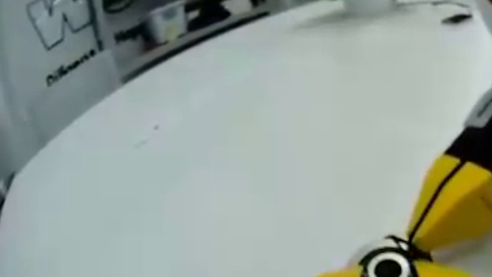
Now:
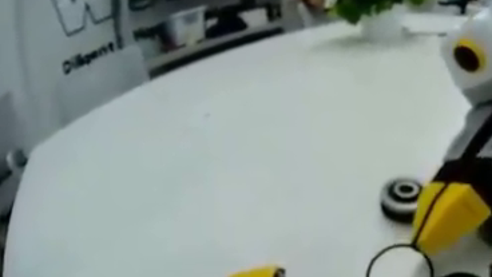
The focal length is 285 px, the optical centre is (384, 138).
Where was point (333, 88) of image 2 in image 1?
[304, 78]
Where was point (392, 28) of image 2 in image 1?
[379, 0]
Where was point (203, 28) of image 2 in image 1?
[185, 22]
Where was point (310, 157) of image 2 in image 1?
[260, 189]
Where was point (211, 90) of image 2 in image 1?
[172, 93]
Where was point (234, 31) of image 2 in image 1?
[217, 21]
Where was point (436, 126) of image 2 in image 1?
[439, 125]
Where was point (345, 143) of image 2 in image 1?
[309, 163]
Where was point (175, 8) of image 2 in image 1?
[154, 5]
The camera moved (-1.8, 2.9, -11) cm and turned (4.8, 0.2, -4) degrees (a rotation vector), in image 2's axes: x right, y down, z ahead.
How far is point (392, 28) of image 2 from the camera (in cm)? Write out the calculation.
Same point in image 1: (379, 0)
Lens distortion: too large to triangulate
Depth by eye ~ 88.2 cm
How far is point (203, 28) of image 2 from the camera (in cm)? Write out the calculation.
Same point in image 1: (185, 22)
Lens distortion: too large to triangulate
Depth by eye ~ 183.8 cm
